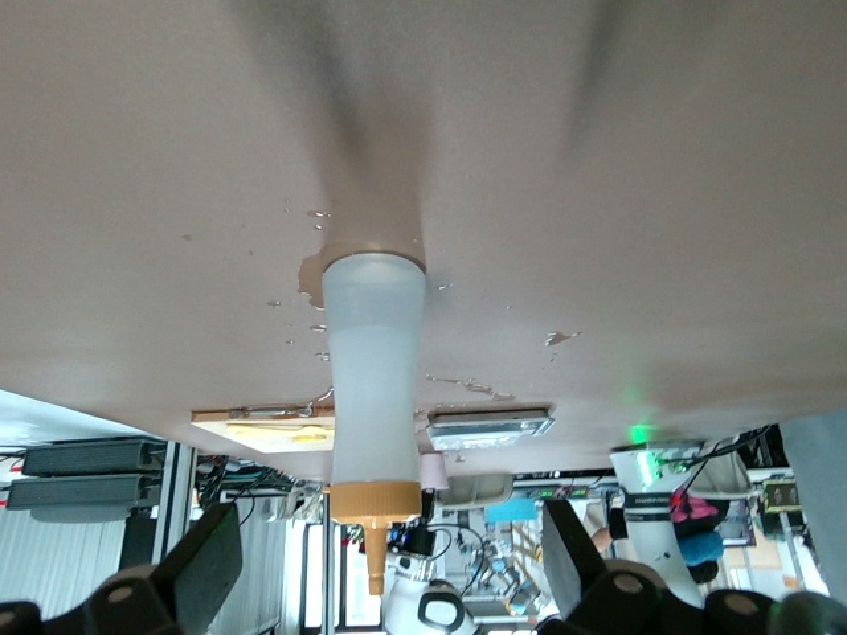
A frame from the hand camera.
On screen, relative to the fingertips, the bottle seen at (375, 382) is higher.
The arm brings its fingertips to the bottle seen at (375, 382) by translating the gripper 1.8 centimetres to the left, 0.6 centimetres up and 14.2 centimetres forward.
